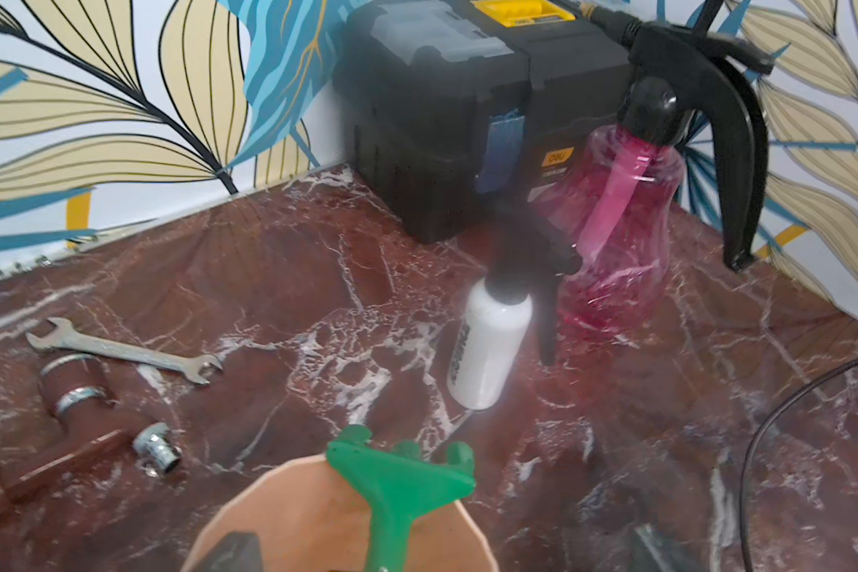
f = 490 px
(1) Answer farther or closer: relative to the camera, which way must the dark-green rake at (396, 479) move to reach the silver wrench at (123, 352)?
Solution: farther
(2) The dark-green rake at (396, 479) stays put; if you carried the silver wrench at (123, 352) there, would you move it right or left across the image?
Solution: right
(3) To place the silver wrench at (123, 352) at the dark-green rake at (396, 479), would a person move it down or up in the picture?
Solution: down
